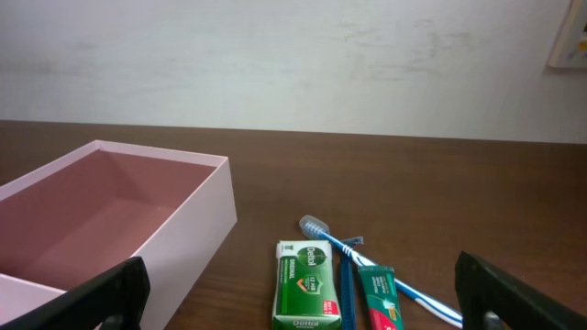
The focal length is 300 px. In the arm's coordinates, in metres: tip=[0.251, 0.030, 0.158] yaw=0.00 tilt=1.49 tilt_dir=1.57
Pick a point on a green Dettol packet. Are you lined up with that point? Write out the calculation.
Green Dettol packet: pixel (306, 310)
Spot straight below the gripper: below the picture
Offset right in the picture ≈ 0.010 m
Offset up in the picture ≈ 0.085 m
Picture right, in the arm's axes = (cos(yaw), sin(yaw)) = (cos(0.00), sin(0.00)) = (1.000, 0.000)
Picture up, in the arm's axes = (-sin(yaw), cos(yaw)) = (0.000, 1.000)
Move = offset right × picture right + offset up × picture up = 0.010 × (1.000, 0.000) + 0.085 × (0.000, 1.000) = (0.010, 0.085) m
New position = tip + move = (0.251, 0.030) + (0.010, 0.085) = (0.261, 0.115) m
Length of the move = √(0.010² + 0.085²) = 0.086 m
Lined up (within 0.02 m)? 0.086 ≥ 0.02, so no
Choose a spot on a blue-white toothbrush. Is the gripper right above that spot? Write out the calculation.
Blue-white toothbrush: pixel (315, 228)
Spot straight below the gripper: below the picture
Offset right in the picture ≈ 0.024 m
Offset up in the picture ≈ 0.192 m
Picture right, in the arm's axes = (cos(yaw), sin(yaw)) = (cos(0.00), sin(0.00)) = (1.000, 0.000)
Picture up, in the arm's axes = (-sin(yaw), cos(yaw)) = (0.000, 1.000)
Move = offset right × picture right + offset up × picture up = 0.024 × (1.000, 0.000) + 0.192 × (0.000, 1.000) = (0.024, 0.192) m
New position = tip + move = (0.251, 0.030) + (0.024, 0.192) = (0.275, 0.222) m
Length of the move = √(0.024² + 0.192²) = 0.193 m
Lined up (within 0.02 m)? 0.193 ≥ 0.02, so no
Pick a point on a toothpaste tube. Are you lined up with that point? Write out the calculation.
Toothpaste tube: pixel (376, 275)
Spot straight below the gripper: below the picture
Offset right in the picture ≈ 0.078 m
Offset up in the picture ≈ 0.129 m
Picture right, in the arm's axes = (cos(yaw), sin(yaw)) = (cos(0.00), sin(0.00)) = (1.000, 0.000)
Picture up, in the arm's axes = (-sin(yaw), cos(yaw)) = (0.000, 1.000)
Move = offset right × picture right + offset up × picture up = 0.078 × (1.000, 0.000) + 0.129 × (0.000, 1.000) = (0.078, 0.129) m
New position = tip + move = (0.251, 0.030) + (0.078, 0.129) = (0.329, 0.159) m
Length of the move = √(0.078² + 0.129²) = 0.151 m
Lined up (within 0.02 m)? 0.151 ≥ 0.02, so no
